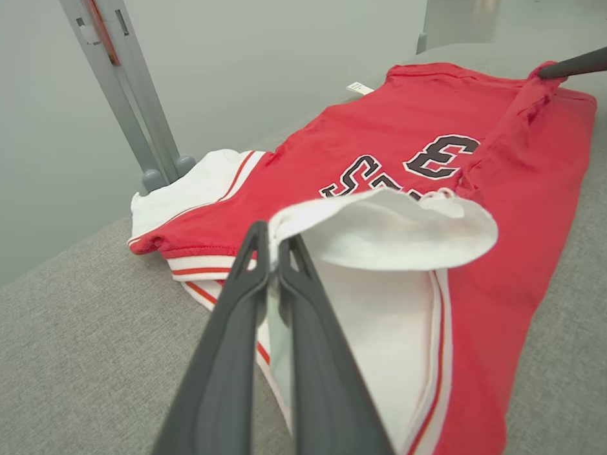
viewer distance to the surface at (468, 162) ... 27 centimeters
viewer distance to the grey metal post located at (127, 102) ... 50 centimeters
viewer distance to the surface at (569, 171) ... 27 centimeters
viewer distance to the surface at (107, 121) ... 49 centimeters
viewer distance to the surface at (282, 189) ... 28 centimeters
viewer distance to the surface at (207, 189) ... 30 centimeters
